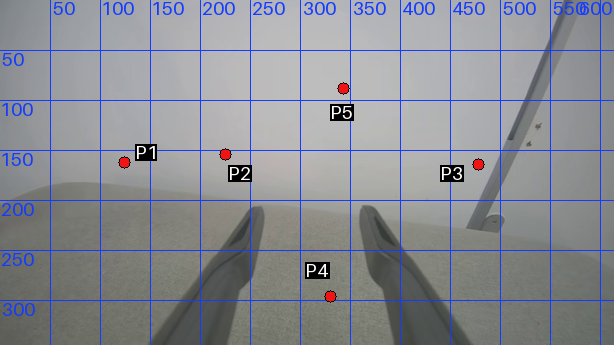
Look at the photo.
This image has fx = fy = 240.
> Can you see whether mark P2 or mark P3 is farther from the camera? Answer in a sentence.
Mark P2 sits farther back.
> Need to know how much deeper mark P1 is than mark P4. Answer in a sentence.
That's about 37.0 cm.
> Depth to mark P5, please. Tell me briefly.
Depth: 43.8 cm.
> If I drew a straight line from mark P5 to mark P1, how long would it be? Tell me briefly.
Just about 60.1 cm.
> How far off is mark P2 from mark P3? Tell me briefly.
Roughly 53.7 cm in a straight line.
